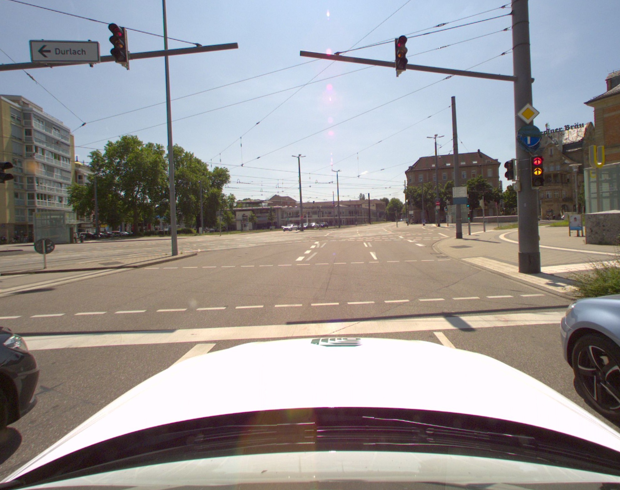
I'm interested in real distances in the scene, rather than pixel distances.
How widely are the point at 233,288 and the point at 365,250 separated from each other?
996 centimetres

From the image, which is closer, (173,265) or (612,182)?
(173,265)

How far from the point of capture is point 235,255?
51.2 feet

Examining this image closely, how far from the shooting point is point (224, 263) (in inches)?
501

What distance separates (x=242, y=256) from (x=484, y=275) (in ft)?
35.4

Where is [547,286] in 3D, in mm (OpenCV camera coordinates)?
(5267, 918, 6453)

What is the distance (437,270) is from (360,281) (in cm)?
308

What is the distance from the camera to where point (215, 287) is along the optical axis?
760 centimetres

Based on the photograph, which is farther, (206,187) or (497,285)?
(206,187)

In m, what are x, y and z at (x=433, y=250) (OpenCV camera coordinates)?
(6.48, 0.27, 15.51)

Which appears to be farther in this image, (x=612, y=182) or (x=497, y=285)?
(x=612, y=182)

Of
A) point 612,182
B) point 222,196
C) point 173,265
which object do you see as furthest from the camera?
point 222,196

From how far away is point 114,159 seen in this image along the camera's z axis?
195 feet

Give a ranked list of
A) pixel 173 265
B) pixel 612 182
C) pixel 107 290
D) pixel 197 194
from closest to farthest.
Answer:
pixel 107 290 < pixel 173 265 < pixel 612 182 < pixel 197 194

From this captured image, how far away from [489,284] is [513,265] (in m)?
3.16

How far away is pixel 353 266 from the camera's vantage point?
35.5 ft

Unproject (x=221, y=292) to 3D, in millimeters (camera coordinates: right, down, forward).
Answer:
(-1966, 1050, 7135)

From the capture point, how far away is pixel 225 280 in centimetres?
867

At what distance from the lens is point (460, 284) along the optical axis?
717 centimetres

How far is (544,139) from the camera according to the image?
301 inches

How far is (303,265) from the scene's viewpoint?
37.7ft

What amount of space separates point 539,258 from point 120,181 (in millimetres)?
75643

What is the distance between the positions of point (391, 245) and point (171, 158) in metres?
13.0
